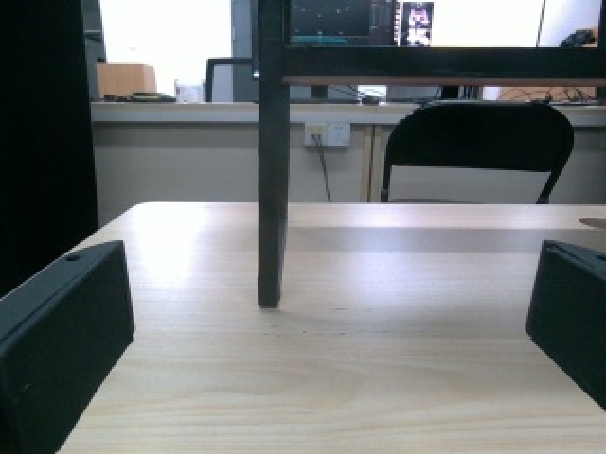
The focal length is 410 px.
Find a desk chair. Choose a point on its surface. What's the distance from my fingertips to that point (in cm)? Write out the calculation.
Where the fingertips would meet: at (322, 254), depth ≈ 11.4 cm
Desk chair: at (478, 152), depth ≈ 99.2 cm
Forward = object depth - fingertip depth = 99.2 - 11.4 = 87.8 cm
Right of the fingertips ≈ 45.1 cm
Down from the fingertips ≈ -19.0 cm
Straight-line distance = √(forward² + right² + down²) = √(87.8² + 45.1² + (-19.0)²) = 100.5 cm
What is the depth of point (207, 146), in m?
1.43
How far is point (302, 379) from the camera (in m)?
0.23
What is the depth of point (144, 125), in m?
1.42
